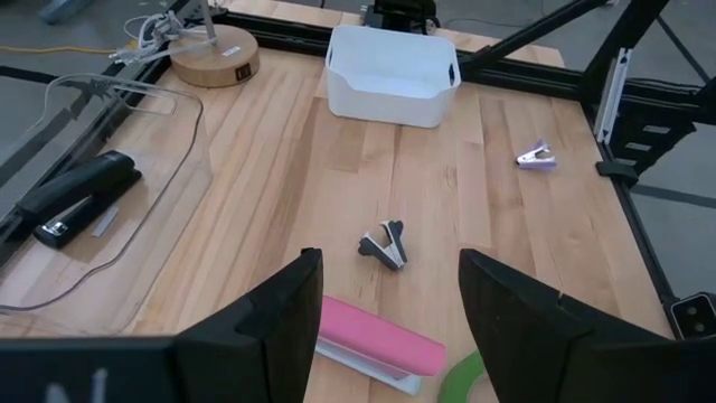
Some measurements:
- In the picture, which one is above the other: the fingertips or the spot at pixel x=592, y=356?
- In the picture, the fingertips are above the spot at pixel x=592, y=356.
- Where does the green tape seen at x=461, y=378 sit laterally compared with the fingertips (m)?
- 0.081 meters to the right, roughly.
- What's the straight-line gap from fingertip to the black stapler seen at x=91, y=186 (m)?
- I'd put it at 0.418 meters.
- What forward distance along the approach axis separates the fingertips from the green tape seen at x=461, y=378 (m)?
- 0.158 meters along the approach axis.
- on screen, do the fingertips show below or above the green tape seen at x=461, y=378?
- The fingertips appear above the green tape seen at x=461, y=378 in the image.
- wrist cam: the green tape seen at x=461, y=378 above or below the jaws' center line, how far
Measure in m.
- Jog 0.205 meters down.
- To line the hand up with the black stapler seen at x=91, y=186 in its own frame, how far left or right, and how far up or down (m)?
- Go 0.306 meters to the left and 0.059 meters down.
